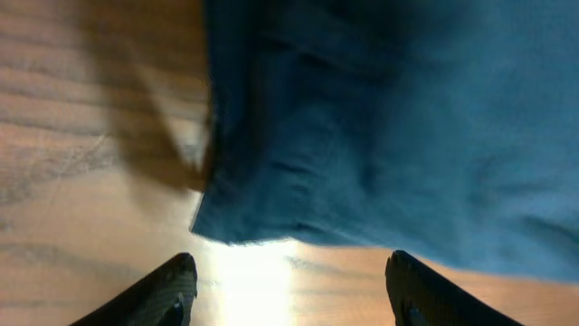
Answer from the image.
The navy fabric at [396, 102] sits 7.1 centimetres from the gripper's fingertips.
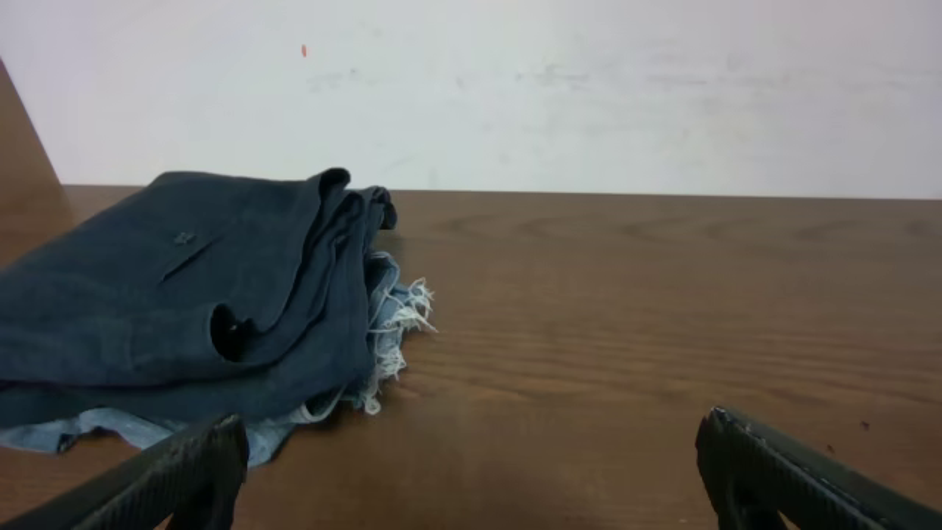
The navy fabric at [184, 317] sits 18.7 centimetres from the gripper's fingertips.
